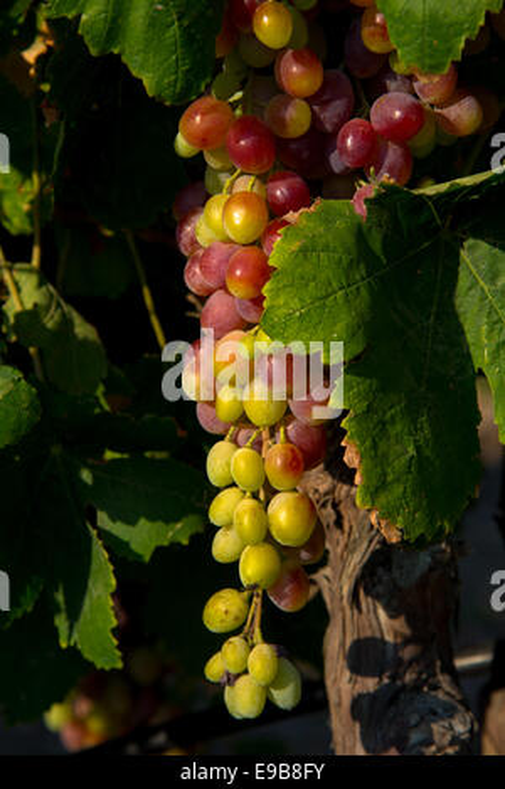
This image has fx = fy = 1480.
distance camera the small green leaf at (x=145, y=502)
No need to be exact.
23 in or so.
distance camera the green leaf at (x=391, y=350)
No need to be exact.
19 in or so.
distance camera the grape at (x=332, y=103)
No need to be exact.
20 in or so.
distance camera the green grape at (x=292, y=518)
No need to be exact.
19 in or so.
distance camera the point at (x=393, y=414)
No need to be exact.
19 in or so.
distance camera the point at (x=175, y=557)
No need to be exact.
27 in or so.
